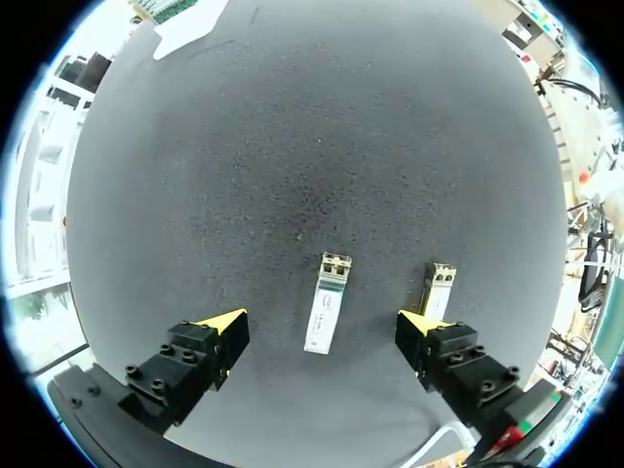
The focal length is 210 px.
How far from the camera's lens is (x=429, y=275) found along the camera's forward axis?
0.335 feet

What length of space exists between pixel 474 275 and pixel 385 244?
0.068 meters

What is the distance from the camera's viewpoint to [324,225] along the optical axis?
10.6 centimetres

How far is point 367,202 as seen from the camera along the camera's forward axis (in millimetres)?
104

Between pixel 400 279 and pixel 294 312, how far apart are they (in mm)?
61

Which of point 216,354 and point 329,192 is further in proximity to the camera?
point 329,192

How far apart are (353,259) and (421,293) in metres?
0.046

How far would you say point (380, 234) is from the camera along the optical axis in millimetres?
105

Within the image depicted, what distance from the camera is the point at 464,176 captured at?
0.331 ft

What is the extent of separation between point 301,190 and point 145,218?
0.392 feet

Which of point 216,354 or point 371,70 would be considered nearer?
point 216,354

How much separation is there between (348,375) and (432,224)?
106 mm

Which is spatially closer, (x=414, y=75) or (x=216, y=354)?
(x=216, y=354)

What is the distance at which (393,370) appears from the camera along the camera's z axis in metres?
0.108

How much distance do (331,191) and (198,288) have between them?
10.0cm

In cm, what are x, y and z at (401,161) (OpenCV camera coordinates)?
(4.4, -4.3, 10.2)

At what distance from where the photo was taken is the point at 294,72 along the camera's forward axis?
10.1 cm

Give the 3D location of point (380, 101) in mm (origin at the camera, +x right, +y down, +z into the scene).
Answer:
(36, -83, 101)

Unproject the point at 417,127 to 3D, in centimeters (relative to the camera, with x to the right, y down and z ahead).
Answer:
(5.8, -6.7, 10.1)

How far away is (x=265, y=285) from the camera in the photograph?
10.8 cm

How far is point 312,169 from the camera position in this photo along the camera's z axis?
104 mm
